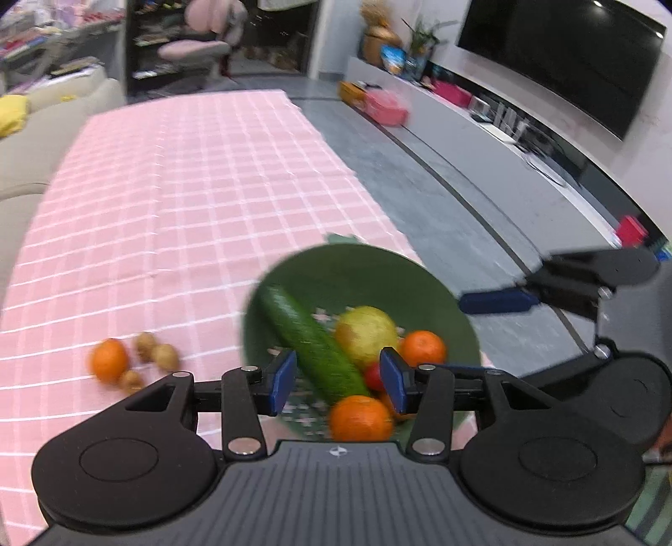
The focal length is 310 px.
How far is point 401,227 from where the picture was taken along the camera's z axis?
1.128m

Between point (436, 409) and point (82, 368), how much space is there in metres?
0.321

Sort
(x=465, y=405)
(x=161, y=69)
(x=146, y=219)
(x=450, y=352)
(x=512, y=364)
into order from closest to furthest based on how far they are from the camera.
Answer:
(x=465, y=405) → (x=450, y=352) → (x=146, y=219) → (x=512, y=364) → (x=161, y=69)

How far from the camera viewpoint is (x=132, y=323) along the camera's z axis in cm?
27.2

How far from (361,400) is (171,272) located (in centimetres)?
25.7

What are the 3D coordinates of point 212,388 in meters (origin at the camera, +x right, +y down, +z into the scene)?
(-0.041, 0.035, 0.092)

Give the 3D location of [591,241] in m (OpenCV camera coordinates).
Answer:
(1.048, -0.159, 0.978)

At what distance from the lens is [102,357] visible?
210mm

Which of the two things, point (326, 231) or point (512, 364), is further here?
point (512, 364)

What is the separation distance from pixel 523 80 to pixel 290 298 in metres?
1.763

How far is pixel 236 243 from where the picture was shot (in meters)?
0.373

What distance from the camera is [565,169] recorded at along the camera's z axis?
1241 mm

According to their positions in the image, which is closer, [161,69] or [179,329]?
[179,329]

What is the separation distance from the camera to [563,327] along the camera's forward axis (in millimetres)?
963

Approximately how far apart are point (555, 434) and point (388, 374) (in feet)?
0.253

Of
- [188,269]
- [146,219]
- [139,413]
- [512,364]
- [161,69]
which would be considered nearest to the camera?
[139,413]

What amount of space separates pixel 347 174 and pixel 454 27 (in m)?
1.828

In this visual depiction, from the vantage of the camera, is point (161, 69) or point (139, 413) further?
point (161, 69)

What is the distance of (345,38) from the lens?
2.129m

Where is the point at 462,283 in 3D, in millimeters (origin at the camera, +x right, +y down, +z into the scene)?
(413, 12, 994)

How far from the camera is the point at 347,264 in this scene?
11.88 inches

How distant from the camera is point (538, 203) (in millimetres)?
1184

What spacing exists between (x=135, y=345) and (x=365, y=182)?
1.190m
